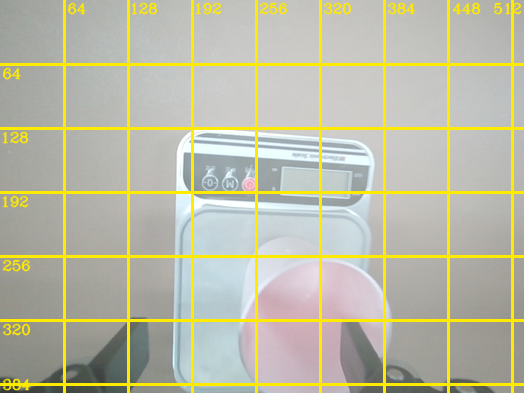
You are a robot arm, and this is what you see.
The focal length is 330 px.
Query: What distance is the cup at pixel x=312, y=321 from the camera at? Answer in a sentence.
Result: The camera is 22.2 centimetres from the cup at pixel x=312, y=321.
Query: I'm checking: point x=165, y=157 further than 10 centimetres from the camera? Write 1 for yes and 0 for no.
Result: 1
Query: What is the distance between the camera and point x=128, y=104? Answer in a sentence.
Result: The camera is 24.2 centimetres from point x=128, y=104.
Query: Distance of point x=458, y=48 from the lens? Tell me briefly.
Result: Looks like 26.5 centimetres.
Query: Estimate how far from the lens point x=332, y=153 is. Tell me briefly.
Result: About 25.0 centimetres from the camera.
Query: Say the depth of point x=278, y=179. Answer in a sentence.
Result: I'd estimate 24.6 centimetres.
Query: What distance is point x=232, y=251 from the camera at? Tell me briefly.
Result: Depth: 23.8 centimetres.
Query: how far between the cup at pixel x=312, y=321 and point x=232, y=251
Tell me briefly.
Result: Close to 7.4 centimetres.
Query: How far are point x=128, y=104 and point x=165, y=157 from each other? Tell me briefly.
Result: Just about 4.6 centimetres.
